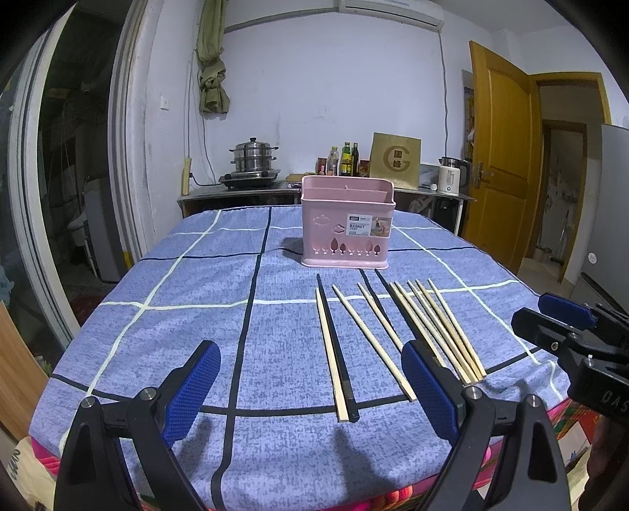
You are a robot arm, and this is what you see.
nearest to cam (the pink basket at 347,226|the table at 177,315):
The table
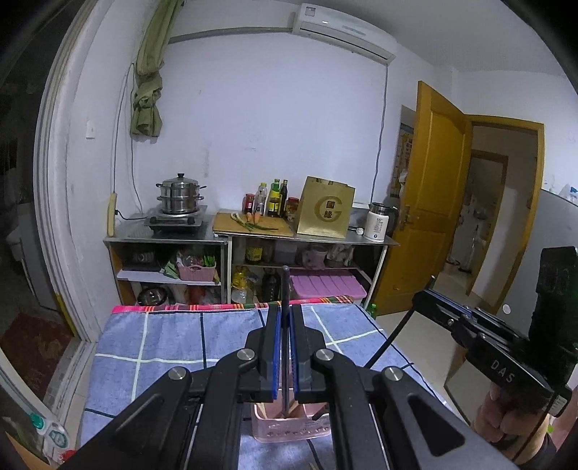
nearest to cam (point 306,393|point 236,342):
Point 306,393
